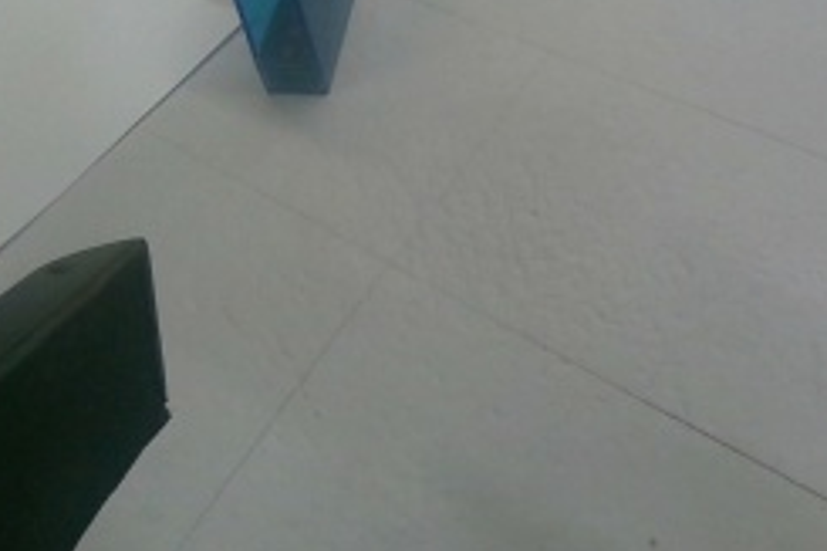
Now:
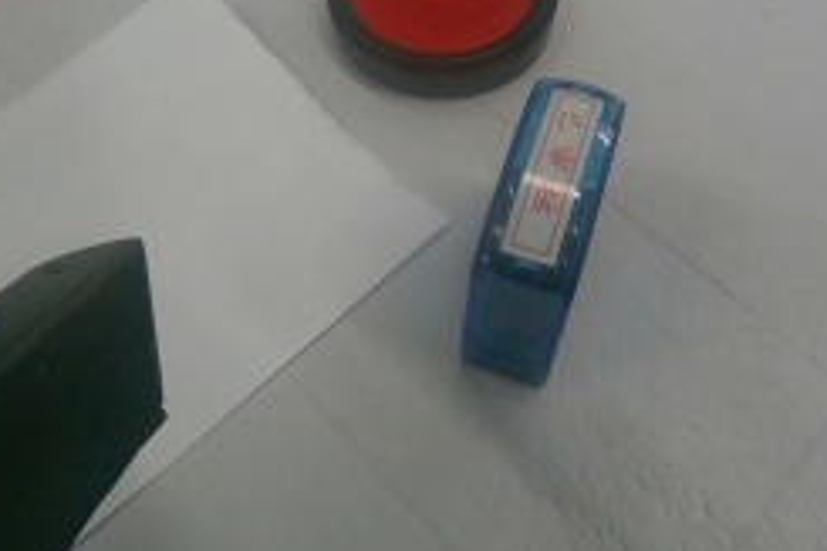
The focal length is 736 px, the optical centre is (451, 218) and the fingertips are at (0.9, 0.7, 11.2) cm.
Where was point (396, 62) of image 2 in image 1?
out of view
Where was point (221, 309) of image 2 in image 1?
[84, 100]
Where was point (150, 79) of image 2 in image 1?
out of view
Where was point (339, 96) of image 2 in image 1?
out of view
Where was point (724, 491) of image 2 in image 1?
[462, 125]
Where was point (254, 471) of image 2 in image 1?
[120, 188]
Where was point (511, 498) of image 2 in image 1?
[311, 160]
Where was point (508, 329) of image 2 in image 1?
[273, 24]
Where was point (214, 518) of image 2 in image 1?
[92, 222]
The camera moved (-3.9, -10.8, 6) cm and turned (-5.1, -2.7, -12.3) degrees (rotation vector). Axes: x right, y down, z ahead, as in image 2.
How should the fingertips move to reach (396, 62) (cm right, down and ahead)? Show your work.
Match in image 1: out of view, so can't triangulate
Depth ≈ 20.8 cm
Right of the camera = (x - centre x) × depth / focal length = (396 - 451) × 20.8 / 736 = -1.6 cm
Down from the camera = (y - centre y) × depth / focal length = (62 - 218) × 20.8 / 736 = -4.4 cm
From the fingertips = (right, down, depth) - fingertips = (-1.6, -4.4, 20.8) - (0.9, 0.7, 11.2) = (-2.5, -5.1, 9.6) cm
Would closing now pinch that exact spot? no
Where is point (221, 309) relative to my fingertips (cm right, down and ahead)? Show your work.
Match in image 1: (84, 100)
Lens distortion: small
With the camera's turn undone = (84, 100) rotated by (5.1, 2.7, 12.3) degrees = (159, -37)
Parallax in y = -37 - 309 = -346 px
Pixels from centre = -37 - 218 = -255 px
Depth = (focal length × move down - pixels from centre × move ahead) / parallax = (736 × (-10.8) - (-255) × 6) / (-346) = (-7948.8 - (-1530)) / (-346) = -6418.8 / (-346) = 18.6 cm
Right of the camera = (x - centre x) × depth / focal length = (221 - 451) × 18.6 / 736 = -5.8 cm
Down from the camera = (y - centre y) × depth / focal length = (309 - 218) × 18.6 / 736 = 2.3 cm
From the fingertips = (right, down, depth) - fingertips = (-5.8, 2.3, 18.6) - (0.9, 0.7, 11.2) = (-6.7, 1.6, 7.4) cm
Would closing now pinch that exact spot? no
